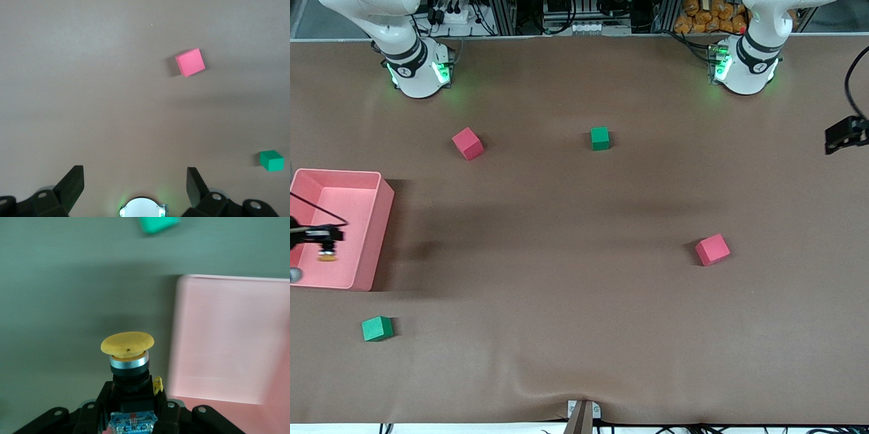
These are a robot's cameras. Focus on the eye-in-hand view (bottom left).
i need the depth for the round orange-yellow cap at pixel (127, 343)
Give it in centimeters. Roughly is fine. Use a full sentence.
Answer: The range from the camera to the round orange-yellow cap at pixel (127, 343) is 14 centimeters.
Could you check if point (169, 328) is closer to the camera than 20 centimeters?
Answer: No.
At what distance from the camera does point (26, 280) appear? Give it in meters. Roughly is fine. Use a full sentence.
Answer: Seen from the camera, point (26, 280) lies at a depth of 0.39 meters.
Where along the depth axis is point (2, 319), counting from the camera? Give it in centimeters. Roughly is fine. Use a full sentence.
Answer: The range from the camera to point (2, 319) is 44 centimeters.
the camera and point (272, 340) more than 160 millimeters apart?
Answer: Yes.
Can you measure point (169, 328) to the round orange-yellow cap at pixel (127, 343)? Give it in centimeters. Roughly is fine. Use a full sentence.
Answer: The estimated distance from the round orange-yellow cap at pixel (127, 343) to point (169, 328) is 27 centimeters.
